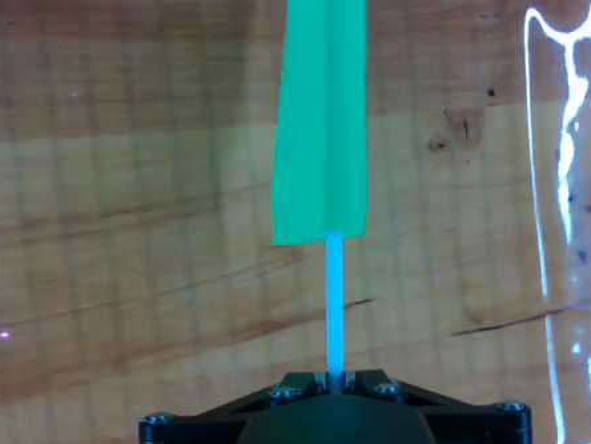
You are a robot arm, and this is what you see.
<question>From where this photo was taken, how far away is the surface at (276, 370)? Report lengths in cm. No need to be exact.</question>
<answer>About 70 centimetres</answer>
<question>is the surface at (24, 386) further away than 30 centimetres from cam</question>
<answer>Yes</answer>
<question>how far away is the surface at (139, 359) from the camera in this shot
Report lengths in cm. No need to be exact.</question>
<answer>About 68 centimetres</answer>
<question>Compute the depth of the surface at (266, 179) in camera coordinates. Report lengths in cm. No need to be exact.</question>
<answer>About 69 centimetres</answer>
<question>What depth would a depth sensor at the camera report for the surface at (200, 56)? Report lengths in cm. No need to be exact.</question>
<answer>About 67 centimetres</answer>
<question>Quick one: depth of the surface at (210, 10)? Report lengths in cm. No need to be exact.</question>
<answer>About 67 centimetres</answer>
